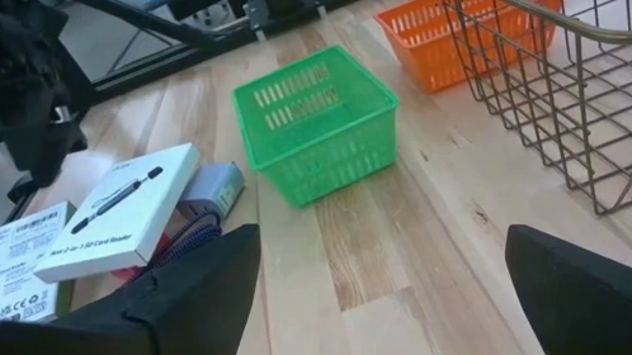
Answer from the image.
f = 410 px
- From where this photo was taken, how far away is the point at (x=550, y=162)?
- 26.5 cm
- In this picture, how far from the camera is the point at (x=314, y=25)?
- 64.3 cm
- How far back from the lens is the point at (x=444, y=315)?
- 21.3 cm
- For the point at (x=174, y=91) and the point at (x=543, y=212), whose distance to the camera is larger?
- The point at (x=174, y=91)
- How far away from the viewer does the point at (x=449, y=79) sit?
- 37.0 cm
- Straight-line distance, the point at (x=449, y=79) to the point at (x=444, y=315)?
- 23.3 cm
- Estimate how far from the lens the point at (x=401, y=57) is.
- 40.7 cm
- Based on this photo, what's the distance between the point at (x=550, y=162) and the point at (x=543, y=212)?
- 4.5 cm
